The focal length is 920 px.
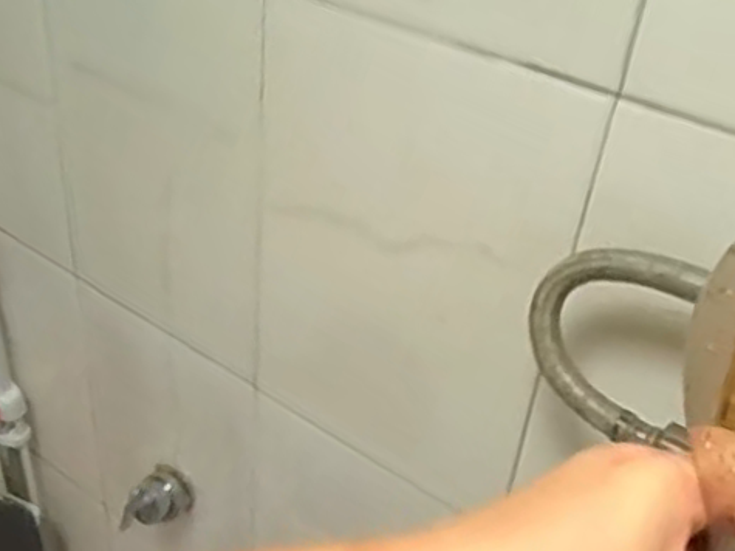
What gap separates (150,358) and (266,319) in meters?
0.170

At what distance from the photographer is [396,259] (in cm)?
53.4

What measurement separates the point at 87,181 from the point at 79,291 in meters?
0.111

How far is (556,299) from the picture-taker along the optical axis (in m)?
0.421

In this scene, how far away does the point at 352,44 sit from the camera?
0.498 m

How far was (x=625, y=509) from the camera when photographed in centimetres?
27.1

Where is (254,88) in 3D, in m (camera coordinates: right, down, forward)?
(-0.067, -0.110, 0.542)

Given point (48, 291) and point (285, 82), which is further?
point (48, 291)

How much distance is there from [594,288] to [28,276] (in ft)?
1.757

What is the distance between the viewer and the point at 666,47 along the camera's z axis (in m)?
0.394

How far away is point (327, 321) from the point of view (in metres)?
0.590

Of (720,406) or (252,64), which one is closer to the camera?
(720,406)

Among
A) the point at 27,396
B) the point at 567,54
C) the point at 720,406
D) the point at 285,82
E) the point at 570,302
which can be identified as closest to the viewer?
the point at 720,406

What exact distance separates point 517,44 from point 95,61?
0.345 m

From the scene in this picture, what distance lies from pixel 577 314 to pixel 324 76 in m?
0.189

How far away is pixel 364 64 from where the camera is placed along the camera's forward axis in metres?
0.499

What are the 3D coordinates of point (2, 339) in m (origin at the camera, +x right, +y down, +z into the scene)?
(-0.351, 0.062, 0.860)

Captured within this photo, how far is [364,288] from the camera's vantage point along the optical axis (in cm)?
55.8

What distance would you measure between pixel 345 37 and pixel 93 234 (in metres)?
0.320

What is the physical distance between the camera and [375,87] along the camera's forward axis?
501mm

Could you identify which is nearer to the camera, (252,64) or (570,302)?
(570,302)

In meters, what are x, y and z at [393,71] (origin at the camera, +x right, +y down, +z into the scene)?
(0.013, -0.108, 0.492)

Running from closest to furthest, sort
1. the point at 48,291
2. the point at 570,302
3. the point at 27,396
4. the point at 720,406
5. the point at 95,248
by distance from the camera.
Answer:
the point at 720,406
the point at 570,302
the point at 95,248
the point at 48,291
the point at 27,396
